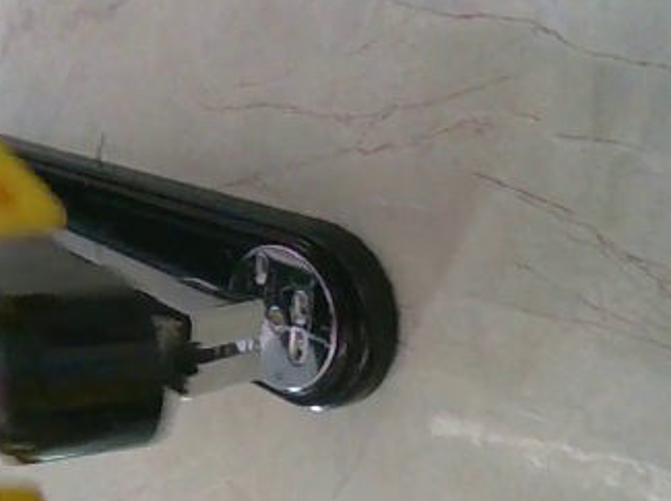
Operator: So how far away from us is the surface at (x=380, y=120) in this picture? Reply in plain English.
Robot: 14.7 cm from the camera.
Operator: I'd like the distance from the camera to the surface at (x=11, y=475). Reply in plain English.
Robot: Estimated at 27.2 cm.
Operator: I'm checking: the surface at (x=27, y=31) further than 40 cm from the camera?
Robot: No.
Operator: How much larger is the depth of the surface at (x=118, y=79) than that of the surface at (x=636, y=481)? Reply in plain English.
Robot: Depth difference is 6.8 cm.
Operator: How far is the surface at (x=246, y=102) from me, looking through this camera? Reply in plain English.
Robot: Close to 16.8 cm.
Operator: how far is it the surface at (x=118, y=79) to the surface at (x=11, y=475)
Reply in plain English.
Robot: Best guess: 15.7 cm.
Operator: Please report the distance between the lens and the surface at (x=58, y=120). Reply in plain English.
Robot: The depth is 21.5 cm.
